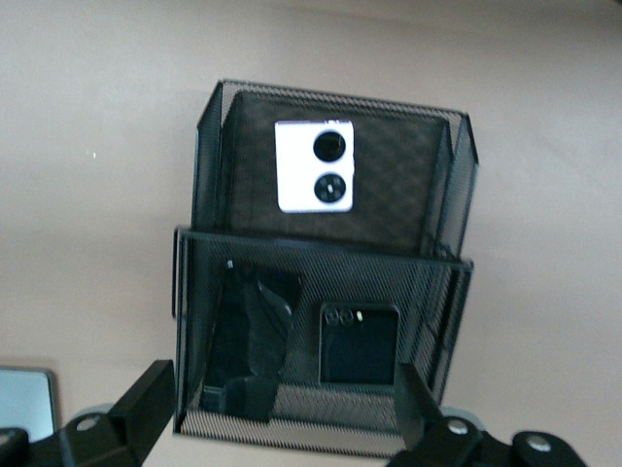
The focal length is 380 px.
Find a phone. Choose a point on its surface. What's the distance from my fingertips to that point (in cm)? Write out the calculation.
Where the fingertips would meet: at (288, 372), depth ≈ 16.4 cm
Phone: at (357, 331), depth ≈ 33.9 cm
Forward = object depth − fingertip depth = 33.9 − 16.4 = 17.5 cm
Right of the fingertips ≈ 5.0 cm
Down from the fingertips ≈ 2.7 cm
Total distance = √(forward² + right² + down²) = √(17.5² + 5.0² + 2.7²) = 18.4 cm
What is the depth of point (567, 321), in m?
0.487
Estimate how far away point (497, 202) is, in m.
0.456
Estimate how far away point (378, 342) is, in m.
0.340
